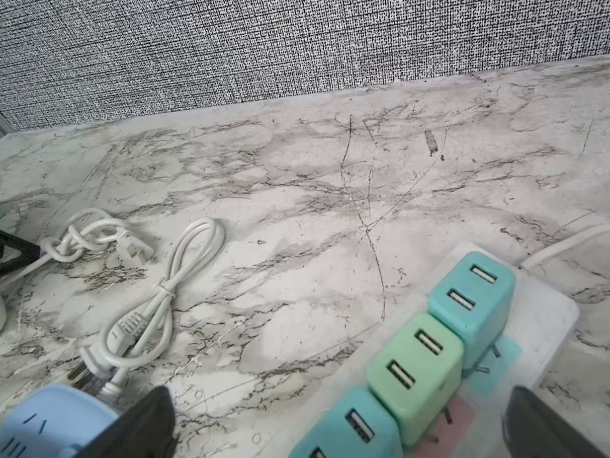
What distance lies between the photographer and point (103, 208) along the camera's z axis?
465mm

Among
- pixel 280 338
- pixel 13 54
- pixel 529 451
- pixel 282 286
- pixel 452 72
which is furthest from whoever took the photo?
pixel 13 54

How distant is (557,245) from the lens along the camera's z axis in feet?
0.718

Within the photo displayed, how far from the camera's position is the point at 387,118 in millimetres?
425

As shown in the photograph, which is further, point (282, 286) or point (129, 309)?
point (129, 309)

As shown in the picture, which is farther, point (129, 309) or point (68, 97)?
point (68, 97)

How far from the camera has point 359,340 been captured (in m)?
0.236

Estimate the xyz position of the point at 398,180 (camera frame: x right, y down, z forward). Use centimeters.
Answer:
(9.7, -4.7, 33.7)

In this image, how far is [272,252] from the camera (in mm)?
321

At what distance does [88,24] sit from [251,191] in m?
0.428

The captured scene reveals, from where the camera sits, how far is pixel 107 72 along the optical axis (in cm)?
62.6

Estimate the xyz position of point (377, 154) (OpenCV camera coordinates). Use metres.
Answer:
(0.085, -0.080, 0.377)

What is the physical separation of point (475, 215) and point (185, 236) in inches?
11.23

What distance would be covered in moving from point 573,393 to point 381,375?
12.7cm

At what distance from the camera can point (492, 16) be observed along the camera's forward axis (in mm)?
413

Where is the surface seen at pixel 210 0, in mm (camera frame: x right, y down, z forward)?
(-133, -309, 498)

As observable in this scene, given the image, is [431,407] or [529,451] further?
[431,407]

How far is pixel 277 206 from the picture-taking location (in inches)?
14.36

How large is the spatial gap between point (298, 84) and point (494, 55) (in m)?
0.301

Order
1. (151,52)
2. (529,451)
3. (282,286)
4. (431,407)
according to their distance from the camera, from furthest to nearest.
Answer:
1. (151,52)
2. (282,286)
3. (431,407)
4. (529,451)

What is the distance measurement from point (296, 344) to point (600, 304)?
20.6 cm

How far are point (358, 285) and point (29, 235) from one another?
43.7 centimetres

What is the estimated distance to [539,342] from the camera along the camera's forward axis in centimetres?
17.0
